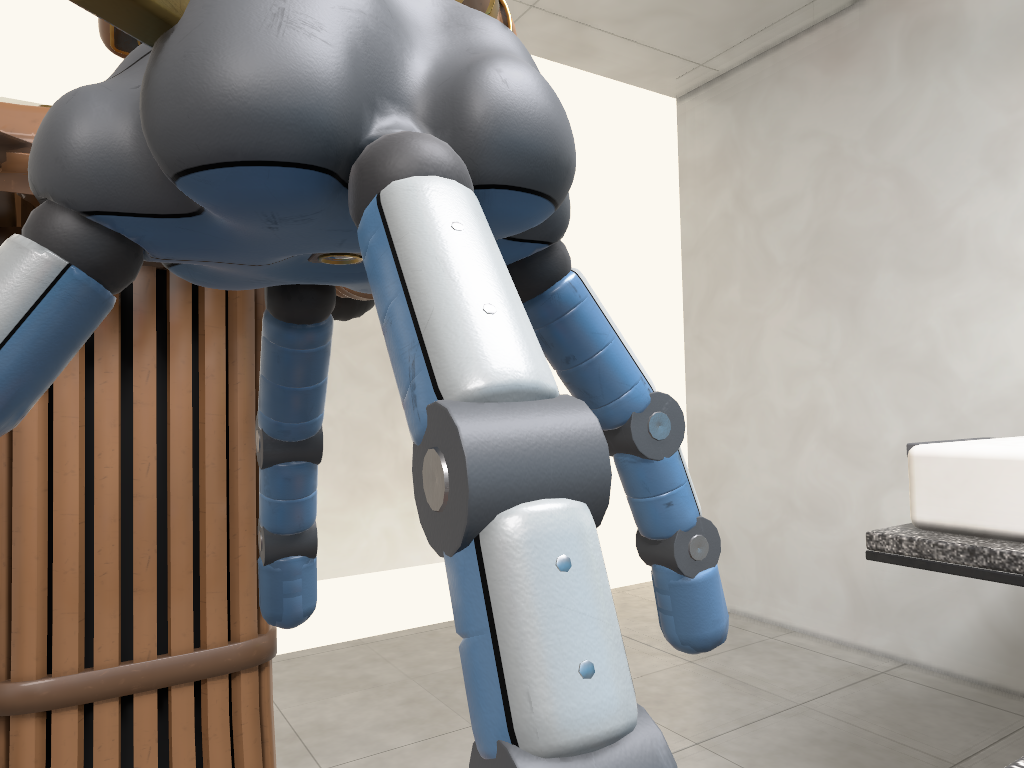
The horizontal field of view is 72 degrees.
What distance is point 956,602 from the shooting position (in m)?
3.116

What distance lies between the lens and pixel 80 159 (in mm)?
142

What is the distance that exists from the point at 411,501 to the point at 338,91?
18.639 ft

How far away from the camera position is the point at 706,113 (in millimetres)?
4356

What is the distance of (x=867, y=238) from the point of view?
3.470 meters

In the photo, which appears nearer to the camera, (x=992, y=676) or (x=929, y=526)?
(x=929, y=526)

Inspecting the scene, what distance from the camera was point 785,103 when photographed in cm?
387.2

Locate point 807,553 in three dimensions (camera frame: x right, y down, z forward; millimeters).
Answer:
(1583, 908, 3749)

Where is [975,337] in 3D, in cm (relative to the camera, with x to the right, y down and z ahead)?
(202.2, -20.3, 305.3)

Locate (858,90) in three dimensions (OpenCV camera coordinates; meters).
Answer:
(1.739, -1.473, 3.511)

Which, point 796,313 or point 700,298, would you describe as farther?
point 700,298

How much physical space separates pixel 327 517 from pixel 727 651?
3.067m

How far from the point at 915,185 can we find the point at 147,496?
11.471 feet

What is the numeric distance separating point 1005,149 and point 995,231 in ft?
1.121

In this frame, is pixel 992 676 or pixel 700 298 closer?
pixel 992 676

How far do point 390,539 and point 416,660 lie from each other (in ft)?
6.968

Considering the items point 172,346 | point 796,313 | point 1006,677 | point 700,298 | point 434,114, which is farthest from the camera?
point 700,298

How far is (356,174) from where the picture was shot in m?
0.126

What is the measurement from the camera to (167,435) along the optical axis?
0.979 m

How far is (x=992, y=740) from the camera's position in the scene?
253.5cm

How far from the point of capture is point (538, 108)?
0.469ft

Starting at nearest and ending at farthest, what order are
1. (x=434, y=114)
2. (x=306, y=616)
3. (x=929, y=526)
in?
1. (x=434, y=114)
2. (x=306, y=616)
3. (x=929, y=526)

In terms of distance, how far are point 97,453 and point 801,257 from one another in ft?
11.938
